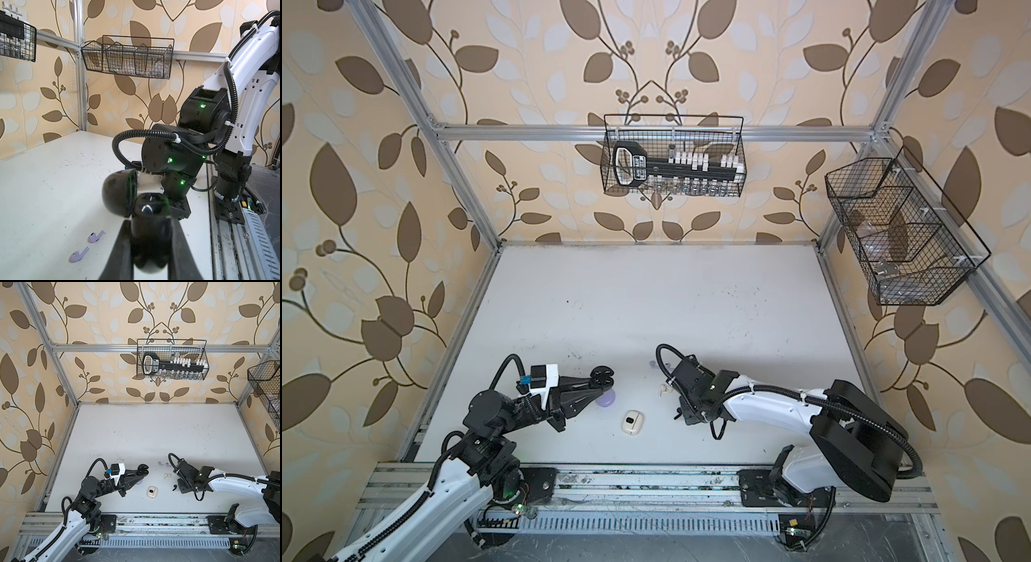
Input: Measure the black charging case near (x=145, y=218) to pixel (x=83, y=128), straight line. Use cm. Just the number.
Output: 96.4
Input: camera to pixel (x=277, y=18) distance pls
Use cm. Just the number.
Output: 28.3
Input: Does the gap between the lens and pixel (x=69, y=34) exceed 100 cm? Answer yes or no.
Output: no
Input: Tell me how far into the scene the black charging case near (x=145, y=218) sits, measured from the camera. Use cm. Just the number.
Output: 7.0
